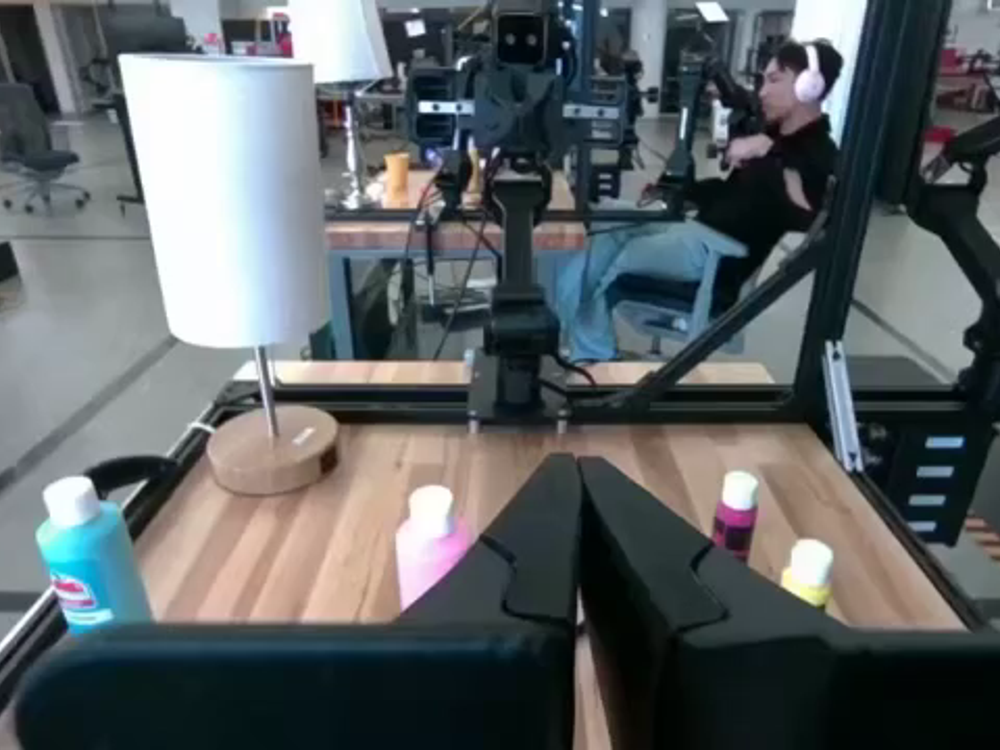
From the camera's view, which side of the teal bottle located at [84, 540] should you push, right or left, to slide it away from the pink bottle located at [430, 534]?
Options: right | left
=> right
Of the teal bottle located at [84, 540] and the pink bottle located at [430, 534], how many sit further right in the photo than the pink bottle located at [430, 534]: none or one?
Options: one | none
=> none
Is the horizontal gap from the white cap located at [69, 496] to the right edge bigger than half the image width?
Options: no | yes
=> yes
